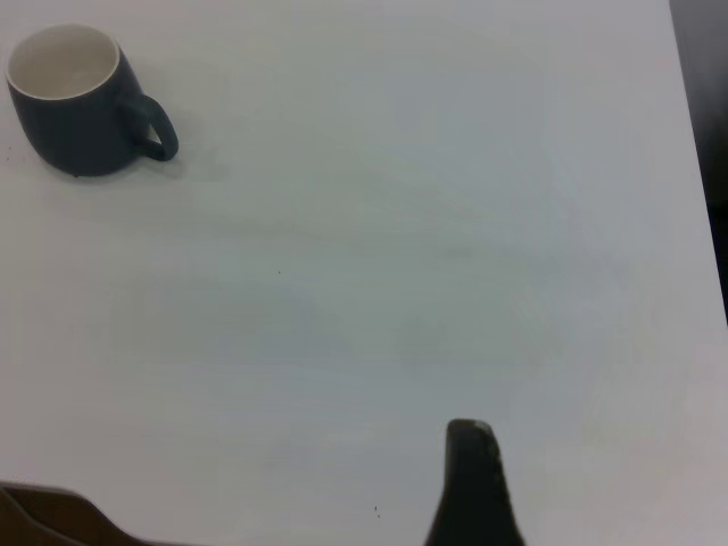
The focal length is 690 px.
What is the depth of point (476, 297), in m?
0.525
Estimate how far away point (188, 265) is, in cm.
52.9
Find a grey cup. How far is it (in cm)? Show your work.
Location: (74, 108)
Opposite edges: (30, 143), (134, 74)
Size in the image = √((134 - 30)² + (143 - 74)²) = 125 px
Physical size ≈ 9.7 cm
Distance = focal length · physical size / size in the image = 690 · 9.7 / 125 = 53.5 cm
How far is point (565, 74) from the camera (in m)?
0.642
